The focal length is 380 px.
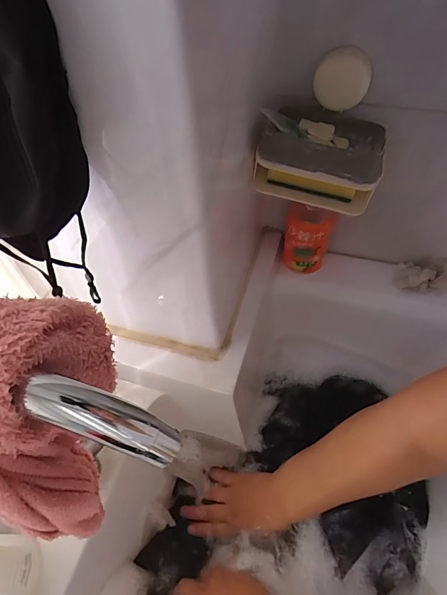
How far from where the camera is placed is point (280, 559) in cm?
45.0

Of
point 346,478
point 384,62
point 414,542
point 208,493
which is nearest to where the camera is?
point 384,62

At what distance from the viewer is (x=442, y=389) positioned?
0.33 meters

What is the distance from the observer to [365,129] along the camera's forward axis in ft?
1.30

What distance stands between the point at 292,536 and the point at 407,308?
337mm

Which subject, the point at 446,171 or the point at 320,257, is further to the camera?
the point at 320,257

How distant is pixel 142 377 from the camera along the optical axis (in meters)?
0.48

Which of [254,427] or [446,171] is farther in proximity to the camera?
[254,427]

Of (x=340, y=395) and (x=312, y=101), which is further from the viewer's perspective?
(x=340, y=395)

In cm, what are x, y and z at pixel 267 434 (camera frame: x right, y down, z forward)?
(6.4, 19.9, 54.1)

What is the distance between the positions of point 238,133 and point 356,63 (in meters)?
0.13

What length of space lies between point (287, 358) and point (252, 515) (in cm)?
22.8

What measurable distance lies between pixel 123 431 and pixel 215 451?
15.64 inches

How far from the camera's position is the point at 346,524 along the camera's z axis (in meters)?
0.47

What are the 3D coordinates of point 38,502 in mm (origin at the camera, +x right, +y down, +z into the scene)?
(-95, 105, 193)

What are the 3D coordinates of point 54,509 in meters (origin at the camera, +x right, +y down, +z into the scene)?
(-0.090, 0.113, 0.200)

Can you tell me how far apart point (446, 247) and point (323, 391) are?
26.5 centimetres

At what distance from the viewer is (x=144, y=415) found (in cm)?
19.1

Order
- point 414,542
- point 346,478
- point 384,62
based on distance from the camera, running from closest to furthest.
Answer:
point 384,62, point 346,478, point 414,542

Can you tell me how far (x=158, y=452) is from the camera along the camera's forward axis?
0.19 m

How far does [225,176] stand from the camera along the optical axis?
42.4 centimetres

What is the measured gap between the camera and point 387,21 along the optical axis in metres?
0.32

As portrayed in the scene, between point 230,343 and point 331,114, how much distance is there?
284mm
